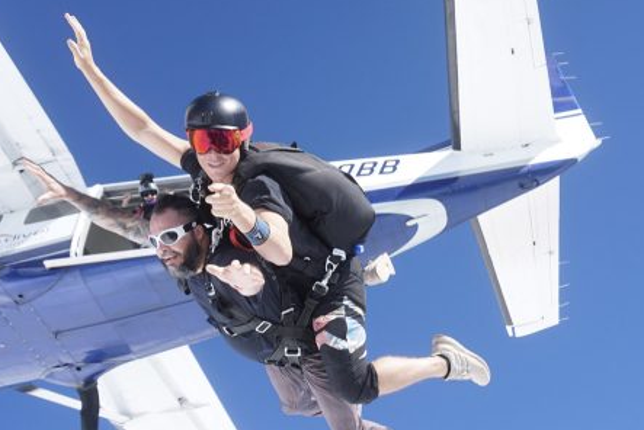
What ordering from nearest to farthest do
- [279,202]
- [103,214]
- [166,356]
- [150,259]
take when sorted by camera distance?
[279,202] → [103,214] → [150,259] → [166,356]

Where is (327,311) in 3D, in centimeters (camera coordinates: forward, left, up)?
(381, -3, -48)

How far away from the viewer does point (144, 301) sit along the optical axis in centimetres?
776

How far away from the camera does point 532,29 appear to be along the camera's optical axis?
22.9 ft

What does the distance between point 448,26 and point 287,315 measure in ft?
13.3

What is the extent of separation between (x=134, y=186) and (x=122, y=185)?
0.39ft

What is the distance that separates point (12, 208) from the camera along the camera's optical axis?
872 centimetres

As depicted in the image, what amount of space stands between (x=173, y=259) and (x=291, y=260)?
555mm

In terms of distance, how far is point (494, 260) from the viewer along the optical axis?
8.44m

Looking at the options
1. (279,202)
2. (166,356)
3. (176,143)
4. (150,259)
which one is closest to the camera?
(279,202)

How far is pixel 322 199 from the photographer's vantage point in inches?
142

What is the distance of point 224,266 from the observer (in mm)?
3461

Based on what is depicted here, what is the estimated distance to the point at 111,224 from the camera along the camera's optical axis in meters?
5.43

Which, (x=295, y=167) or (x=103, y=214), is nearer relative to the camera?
(x=295, y=167)

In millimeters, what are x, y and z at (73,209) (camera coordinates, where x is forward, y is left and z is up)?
(8399, 2680, 53)

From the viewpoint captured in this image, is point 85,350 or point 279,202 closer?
point 279,202

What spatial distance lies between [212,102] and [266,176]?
428 mm

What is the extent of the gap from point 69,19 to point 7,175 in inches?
184

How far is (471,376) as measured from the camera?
4798mm

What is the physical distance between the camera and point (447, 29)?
7.00 meters

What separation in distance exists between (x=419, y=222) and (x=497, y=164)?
1005mm

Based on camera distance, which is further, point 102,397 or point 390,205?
point 102,397

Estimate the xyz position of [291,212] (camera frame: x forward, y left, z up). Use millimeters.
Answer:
(3494, 138, 10)
